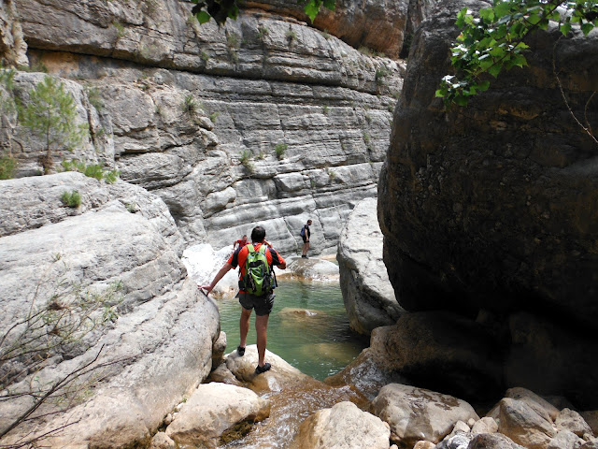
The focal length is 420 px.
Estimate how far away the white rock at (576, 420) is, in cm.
340.2
